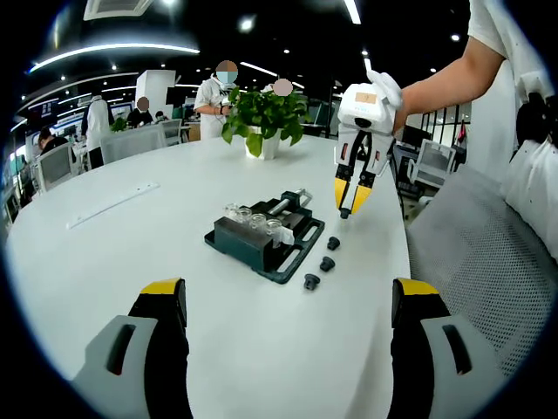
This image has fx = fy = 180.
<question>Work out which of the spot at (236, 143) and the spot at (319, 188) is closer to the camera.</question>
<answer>Of the spot at (236, 143) and the spot at (319, 188), the one in front from the camera's view is the spot at (319, 188).</answer>
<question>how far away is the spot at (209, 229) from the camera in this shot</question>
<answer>Measured from the camera, the spot at (209, 229) is 0.286 m away.</answer>
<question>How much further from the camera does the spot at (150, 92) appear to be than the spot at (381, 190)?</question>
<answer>The depth gap between the spot at (381, 190) and the farther spot at (150, 92) is 3.158 m.</answer>
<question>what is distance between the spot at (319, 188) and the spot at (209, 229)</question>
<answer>The segment joining the spot at (319, 188) and the spot at (209, 229) has a length of 0.310 m.</answer>
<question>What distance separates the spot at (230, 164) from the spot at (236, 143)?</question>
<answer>The segment joining the spot at (230, 164) and the spot at (236, 143) has a length of 0.471 m.</answer>
